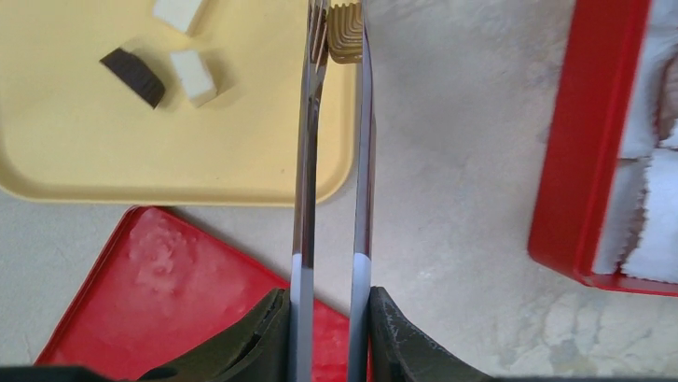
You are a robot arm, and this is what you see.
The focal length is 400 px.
If this photo were flipped vertically, would the white block at (193, 72) appear on the left or right side of the gripper?
left

Is a right pan the correct fix for the white block at (193, 72) being off-centre?
no

To push the yellow tray at (75, 144) off the nearer of the photo's left and right edges, which side of it do I poke, left or right?
right

